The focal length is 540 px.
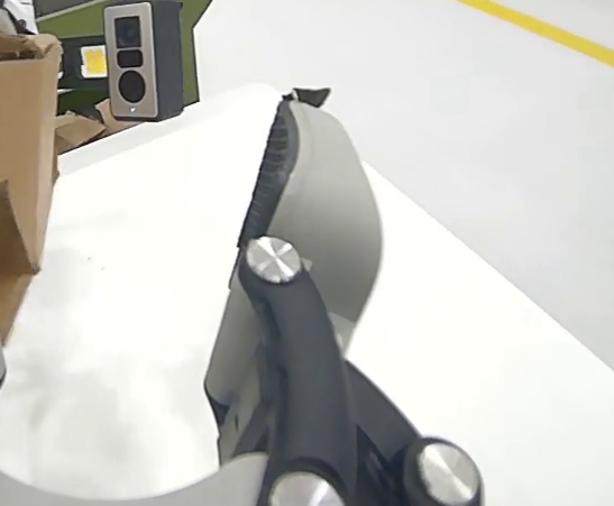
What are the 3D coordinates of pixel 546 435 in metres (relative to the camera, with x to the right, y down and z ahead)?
(0.177, 0.136, 0.507)

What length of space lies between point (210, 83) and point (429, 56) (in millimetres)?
763

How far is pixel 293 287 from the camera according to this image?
0.289 feet

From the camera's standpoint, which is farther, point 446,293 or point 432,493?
point 446,293

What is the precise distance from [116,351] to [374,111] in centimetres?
139.4

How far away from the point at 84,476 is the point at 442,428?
29.4 cm

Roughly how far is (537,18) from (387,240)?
74.38 inches

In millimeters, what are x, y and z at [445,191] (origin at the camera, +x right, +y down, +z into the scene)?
(347, -166, 1539)

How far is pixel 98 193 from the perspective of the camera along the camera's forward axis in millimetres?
652

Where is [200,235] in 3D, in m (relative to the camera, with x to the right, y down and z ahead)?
(-0.119, -0.018, 0.618)

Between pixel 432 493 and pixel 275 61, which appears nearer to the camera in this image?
pixel 432 493

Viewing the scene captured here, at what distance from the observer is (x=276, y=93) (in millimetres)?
788

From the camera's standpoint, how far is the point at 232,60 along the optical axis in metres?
1.945

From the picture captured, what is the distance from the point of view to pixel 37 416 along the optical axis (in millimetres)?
479

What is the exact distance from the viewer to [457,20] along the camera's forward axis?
211.8 cm

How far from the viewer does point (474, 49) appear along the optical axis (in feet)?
6.513

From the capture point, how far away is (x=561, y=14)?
84.59 inches

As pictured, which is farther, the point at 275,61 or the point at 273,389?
the point at 275,61

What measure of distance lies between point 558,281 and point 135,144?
3.354ft

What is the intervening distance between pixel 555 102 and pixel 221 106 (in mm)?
1353

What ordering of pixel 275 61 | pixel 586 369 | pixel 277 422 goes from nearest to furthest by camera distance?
pixel 277 422 → pixel 586 369 → pixel 275 61

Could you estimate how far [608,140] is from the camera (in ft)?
5.511

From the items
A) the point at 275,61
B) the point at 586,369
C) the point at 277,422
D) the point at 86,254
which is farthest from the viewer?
the point at 275,61
